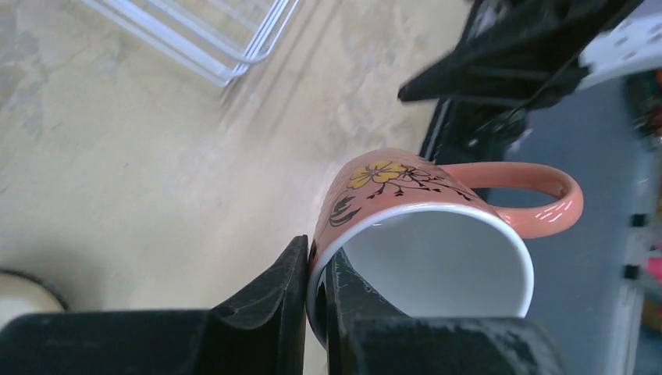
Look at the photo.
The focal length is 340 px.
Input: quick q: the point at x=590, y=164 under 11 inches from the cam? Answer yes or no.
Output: no
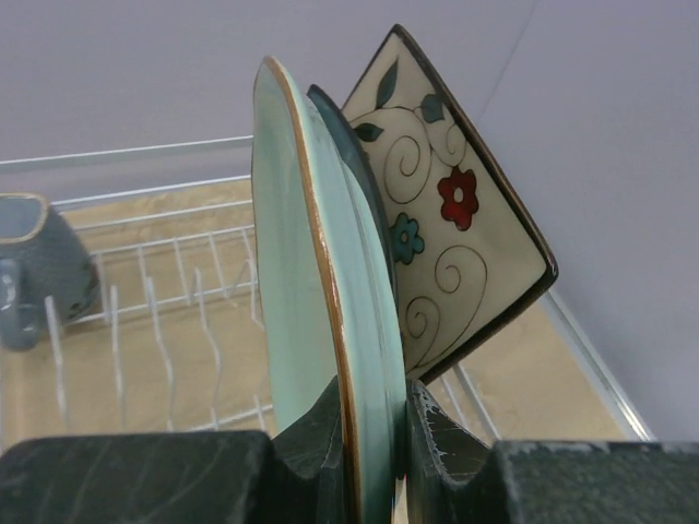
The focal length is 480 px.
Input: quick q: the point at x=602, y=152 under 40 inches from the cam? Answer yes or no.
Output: yes
